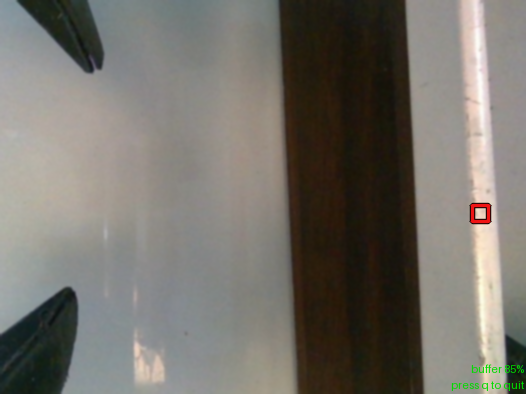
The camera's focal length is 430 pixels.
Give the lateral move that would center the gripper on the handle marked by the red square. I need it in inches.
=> Right 1.3 inches.
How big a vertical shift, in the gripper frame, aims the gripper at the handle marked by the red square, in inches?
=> Up 1.3 inches.
